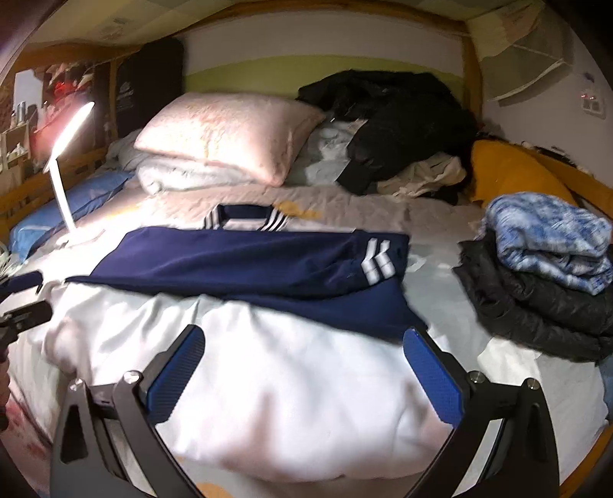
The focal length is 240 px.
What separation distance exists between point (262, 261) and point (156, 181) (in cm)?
67.7

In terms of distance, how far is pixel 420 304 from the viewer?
0.862 feet

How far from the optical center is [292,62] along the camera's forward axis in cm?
78.9

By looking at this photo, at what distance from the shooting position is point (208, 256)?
1.147ft

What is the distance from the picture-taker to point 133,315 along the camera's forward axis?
0.765 feet

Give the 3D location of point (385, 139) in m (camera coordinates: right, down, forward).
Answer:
(0.230, -0.337, 0.579)

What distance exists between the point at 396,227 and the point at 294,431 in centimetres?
41.7

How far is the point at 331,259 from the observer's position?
341mm

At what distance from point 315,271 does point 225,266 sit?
0.14 m

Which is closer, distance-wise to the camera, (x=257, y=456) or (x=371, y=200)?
(x=257, y=456)

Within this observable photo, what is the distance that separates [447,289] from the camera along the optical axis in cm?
28.1

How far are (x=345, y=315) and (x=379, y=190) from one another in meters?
0.52

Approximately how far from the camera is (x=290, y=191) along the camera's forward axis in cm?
65.5

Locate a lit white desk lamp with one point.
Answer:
(60, 193)

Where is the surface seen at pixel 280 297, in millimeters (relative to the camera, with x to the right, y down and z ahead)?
(-26, 44, 256)

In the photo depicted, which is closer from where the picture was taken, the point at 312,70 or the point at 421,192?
the point at 421,192

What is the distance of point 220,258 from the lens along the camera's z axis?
0.35m

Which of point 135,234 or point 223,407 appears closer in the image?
point 223,407
